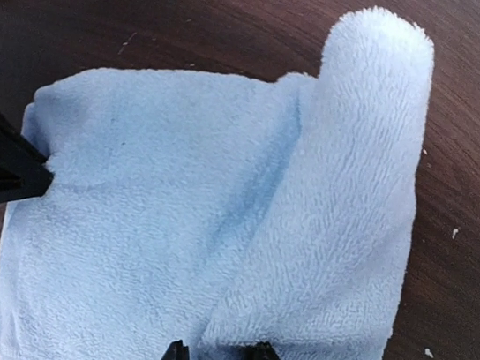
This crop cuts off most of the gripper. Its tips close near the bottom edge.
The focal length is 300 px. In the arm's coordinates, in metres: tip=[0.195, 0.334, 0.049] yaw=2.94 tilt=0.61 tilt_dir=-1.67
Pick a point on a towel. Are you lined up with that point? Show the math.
Towel: at (223, 213)
Spot straight below the gripper: (220, 354)
Error right in the picture ≈ 0.001 m
Error up in the picture ≈ 0.051 m
Picture right, in the arm's axes = (cos(yaw), sin(yaw)) = (cos(2.94), sin(2.94)) = (-0.980, 0.200)
Picture up, in the arm's axes = (-sin(yaw), cos(yaw)) = (-0.200, -0.980)
Move = error right × picture right + error up × picture up = 0.001 × (-0.980, 0.200) + 0.051 × (-0.200, -0.980) = (-0.011, -0.050) m
New position = tip + move = (0.195, 0.334) + (-0.011, -0.050) = (0.184, 0.284) m
Distance to move = √((-0.011)² + (-0.050)²) = 0.051 m
Lined up (within 0.02 m)? 0.051 ≥ 0.02, so no
